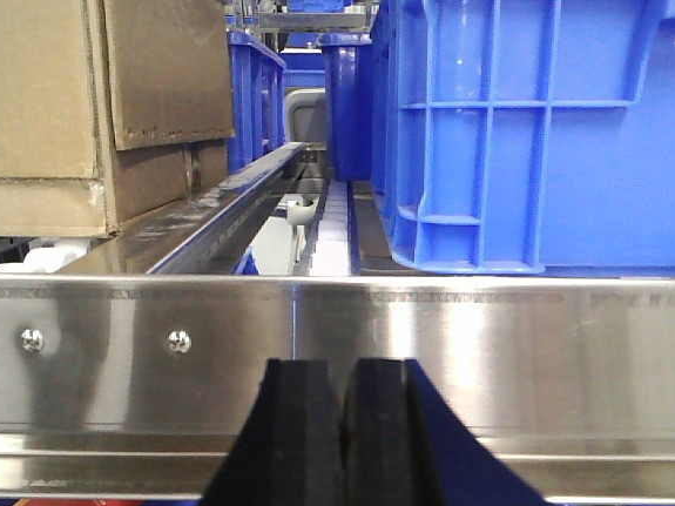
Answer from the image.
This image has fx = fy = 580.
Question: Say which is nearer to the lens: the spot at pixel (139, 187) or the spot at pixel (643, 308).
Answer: spot at pixel (643, 308)

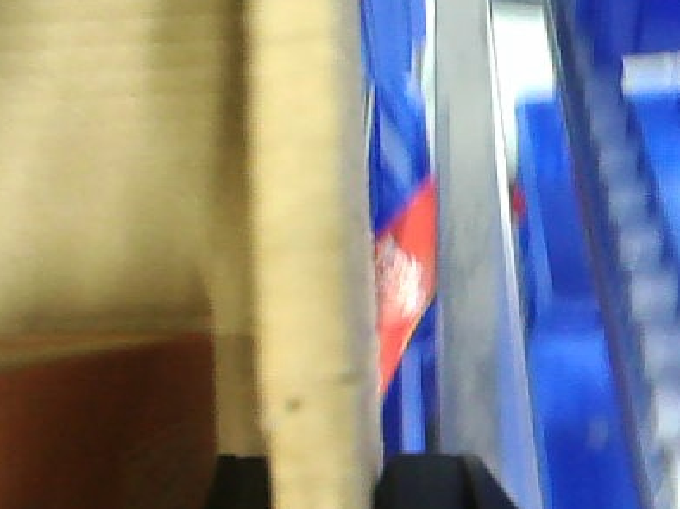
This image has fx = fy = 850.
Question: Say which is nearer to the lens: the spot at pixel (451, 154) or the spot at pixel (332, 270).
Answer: spot at pixel (332, 270)

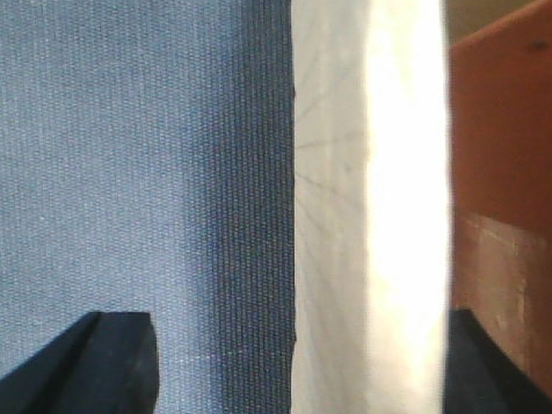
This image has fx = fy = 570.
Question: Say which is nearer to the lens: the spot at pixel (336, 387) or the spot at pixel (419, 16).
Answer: spot at pixel (419, 16)

